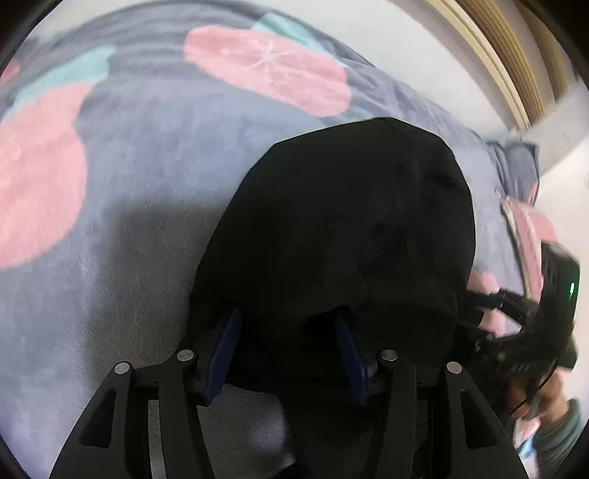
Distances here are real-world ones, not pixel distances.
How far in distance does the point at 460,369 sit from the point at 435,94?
1.826 feet

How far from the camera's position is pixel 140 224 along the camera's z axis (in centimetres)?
9.2

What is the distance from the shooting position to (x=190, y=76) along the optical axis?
0.12 meters

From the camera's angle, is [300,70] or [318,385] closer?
[318,385]

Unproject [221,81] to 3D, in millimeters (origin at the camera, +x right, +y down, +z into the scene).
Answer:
(-53, -132, 136)

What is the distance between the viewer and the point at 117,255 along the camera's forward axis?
0.08 metres

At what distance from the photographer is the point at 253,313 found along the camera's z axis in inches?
3.87

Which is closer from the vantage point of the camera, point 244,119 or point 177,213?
point 177,213

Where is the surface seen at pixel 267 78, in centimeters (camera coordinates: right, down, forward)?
(-2.0, -15.1, 15.7)

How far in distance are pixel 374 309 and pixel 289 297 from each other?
5.0 cm

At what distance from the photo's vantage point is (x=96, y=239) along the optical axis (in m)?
0.08

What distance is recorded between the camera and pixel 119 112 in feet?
0.30

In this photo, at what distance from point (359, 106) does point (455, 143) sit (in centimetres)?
23.9

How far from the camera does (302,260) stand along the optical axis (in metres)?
0.10

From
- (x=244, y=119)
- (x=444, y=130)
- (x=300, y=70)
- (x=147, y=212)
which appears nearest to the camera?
(x=147, y=212)

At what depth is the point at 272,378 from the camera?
97mm

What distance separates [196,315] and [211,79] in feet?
0.55
